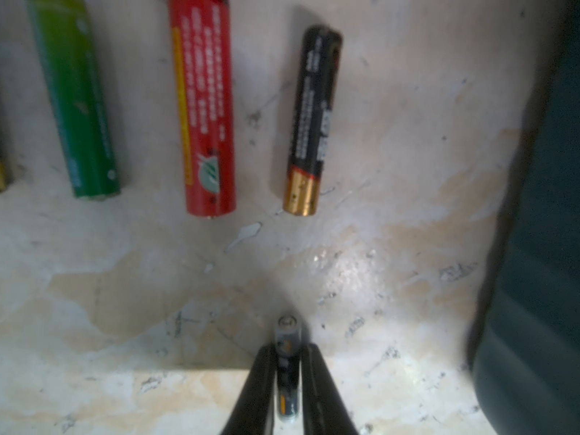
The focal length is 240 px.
Given the spot at pixel x=379, y=153 and the spot at pixel x=375, y=376, return the one farther from the camera.
Answer: The spot at pixel x=375, y=376.
Measure the straight-line distance from the spot at pixel x=375, y=376 to the slim black battery at x=287, y=376. In centimetres, please.
Answer: 4.3 centimetres.
What's the distance from my viewpoint to the slim black battery at x=287, y=376? In centimetres, please.
Answer: 8.6 centimetres.
Report the depth value at the spot at pixel x=421, y=317. In centimetres, please.
Answer: 9.5 centimetres.
The spot at pixel x=271, y=263 is how far from the camera? In centimetres, please.
Answer: 8.2 centimetres.
Find the depth of the spot at pixel x=244, y=249. In centimetres, please.
Answer: 8.0 centimetres.
